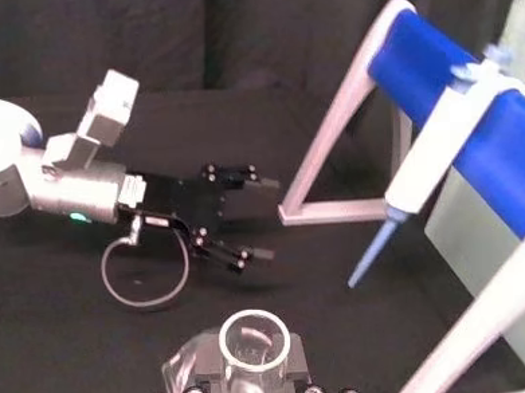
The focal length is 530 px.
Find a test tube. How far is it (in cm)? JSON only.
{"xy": [253, 335], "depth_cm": 14.9}
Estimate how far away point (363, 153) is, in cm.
78.8
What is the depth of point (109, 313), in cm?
52.7
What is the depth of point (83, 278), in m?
0.56
